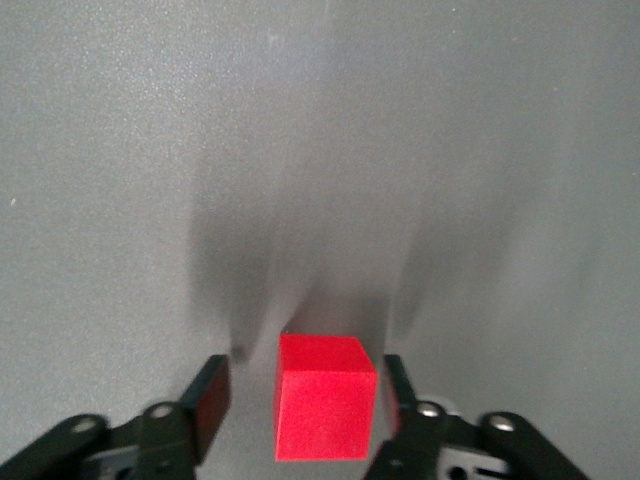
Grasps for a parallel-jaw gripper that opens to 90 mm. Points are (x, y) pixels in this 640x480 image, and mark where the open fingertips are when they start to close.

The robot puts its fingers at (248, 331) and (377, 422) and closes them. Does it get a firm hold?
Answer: Yes

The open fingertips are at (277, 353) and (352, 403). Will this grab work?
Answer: No

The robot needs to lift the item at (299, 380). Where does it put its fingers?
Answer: [[247, 377], [382, 380]]

